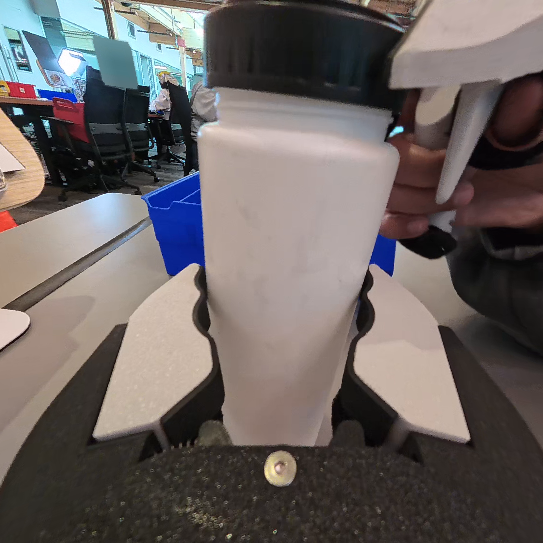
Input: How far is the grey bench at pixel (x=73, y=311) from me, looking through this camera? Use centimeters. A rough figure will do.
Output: 28 centimeters
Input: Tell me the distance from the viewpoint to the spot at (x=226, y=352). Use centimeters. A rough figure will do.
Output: 12 centimeters
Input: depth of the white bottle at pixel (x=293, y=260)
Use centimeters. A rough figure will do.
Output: 9 centimeters
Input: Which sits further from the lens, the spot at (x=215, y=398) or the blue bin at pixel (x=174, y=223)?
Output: the blue bin at pixel (x=174, y=223)
